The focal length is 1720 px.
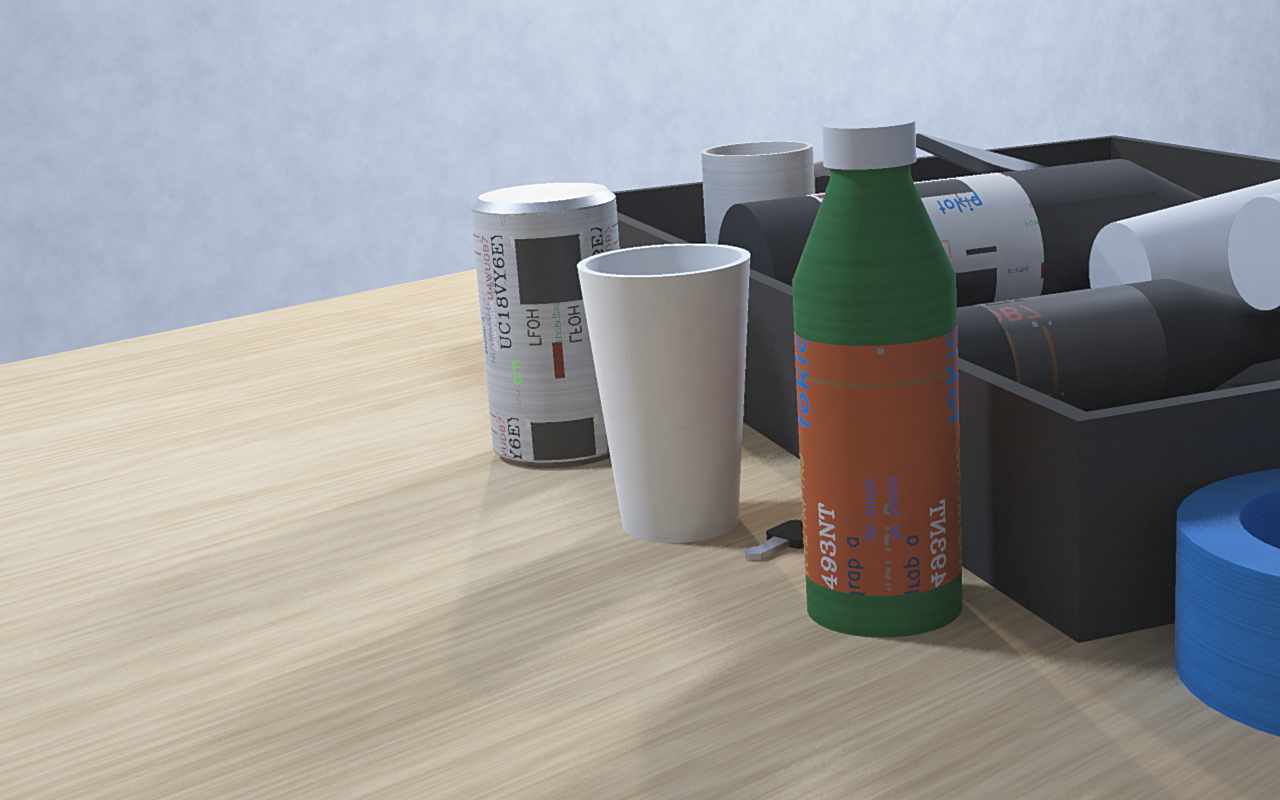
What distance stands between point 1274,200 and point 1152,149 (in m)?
0.41

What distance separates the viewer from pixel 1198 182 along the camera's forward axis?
3.632ft

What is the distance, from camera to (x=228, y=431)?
2.897 ft

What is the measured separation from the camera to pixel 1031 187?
93.5 cm

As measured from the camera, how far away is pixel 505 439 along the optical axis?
78.6 cm

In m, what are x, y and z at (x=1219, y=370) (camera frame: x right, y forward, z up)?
(0.262, 0.775, 0.013)

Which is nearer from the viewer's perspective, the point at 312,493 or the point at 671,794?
the point at 671,794

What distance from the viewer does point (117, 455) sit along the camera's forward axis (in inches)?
33.58

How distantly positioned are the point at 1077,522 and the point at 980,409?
66mm

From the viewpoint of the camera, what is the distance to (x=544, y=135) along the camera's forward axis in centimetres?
325.5

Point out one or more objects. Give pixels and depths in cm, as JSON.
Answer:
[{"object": "can", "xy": [541, 319], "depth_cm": 76.0}, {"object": "bottle", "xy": [877, 394], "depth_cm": 55.0}]

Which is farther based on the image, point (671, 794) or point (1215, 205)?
point (1215, 205)

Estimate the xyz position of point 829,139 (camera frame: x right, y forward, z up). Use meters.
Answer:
(0.061, 0.549, 0.083)

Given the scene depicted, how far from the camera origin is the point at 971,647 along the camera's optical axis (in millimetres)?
559

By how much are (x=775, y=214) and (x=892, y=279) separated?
0.36 m

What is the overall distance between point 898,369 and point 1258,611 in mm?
132

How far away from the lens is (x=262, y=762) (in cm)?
51.3

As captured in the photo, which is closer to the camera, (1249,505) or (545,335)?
(1249,505)
